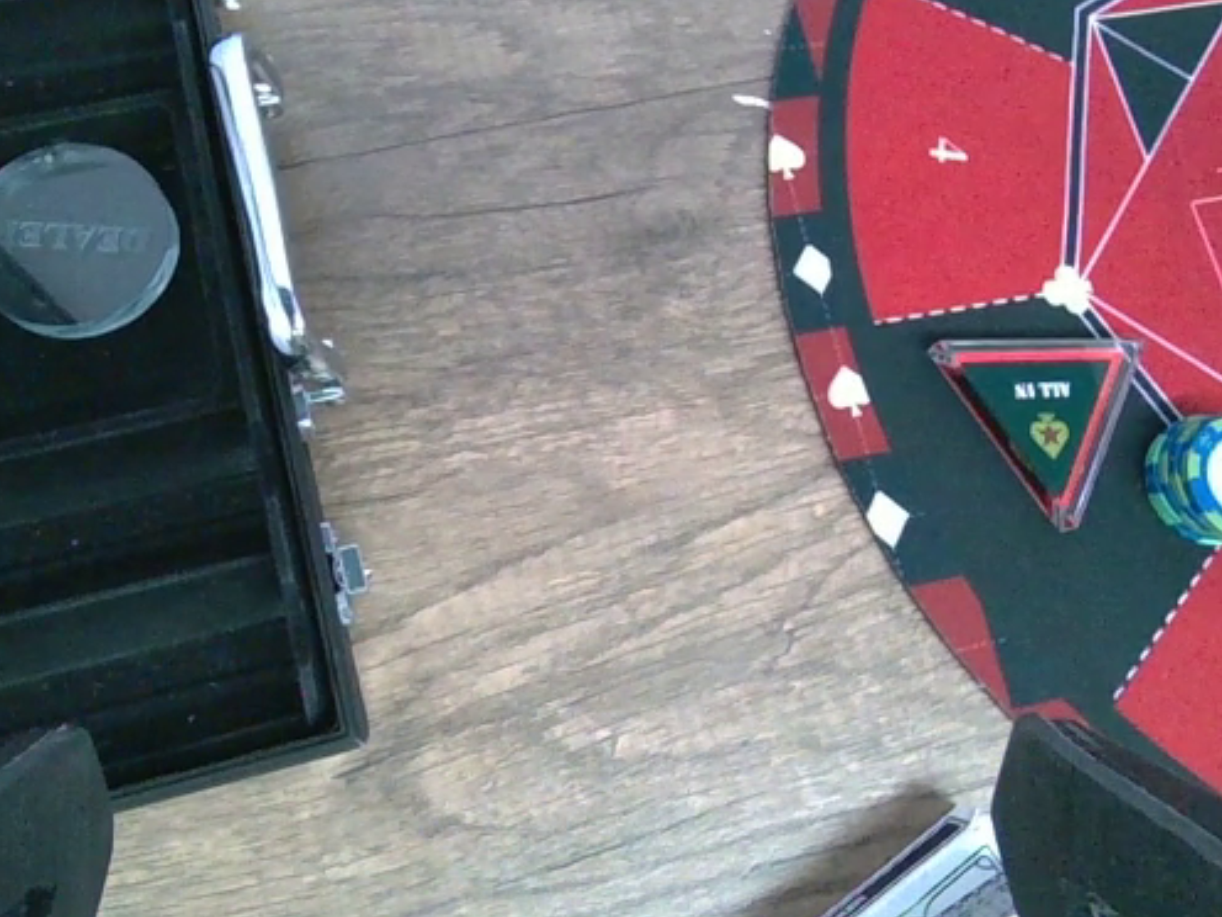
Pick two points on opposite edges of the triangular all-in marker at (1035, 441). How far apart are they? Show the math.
Actual span ≈ 5.2 cm
Opposite edges: (1035, 341), (1035, 499)
Span in pixels = 499 - 341 = 158 px
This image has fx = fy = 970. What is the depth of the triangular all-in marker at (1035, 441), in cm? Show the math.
Depth = focal length × actual span / span in pixels = 970 × 5.2 / 158 = 31.9 cm
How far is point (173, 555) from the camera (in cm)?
26.7
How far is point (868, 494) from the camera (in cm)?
29.9
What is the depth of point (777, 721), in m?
0.282
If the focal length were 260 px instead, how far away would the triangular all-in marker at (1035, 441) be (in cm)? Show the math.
Depth = focal length × actual span / span in pixels = 260 × 5.2 / 158 = 8.6 cm
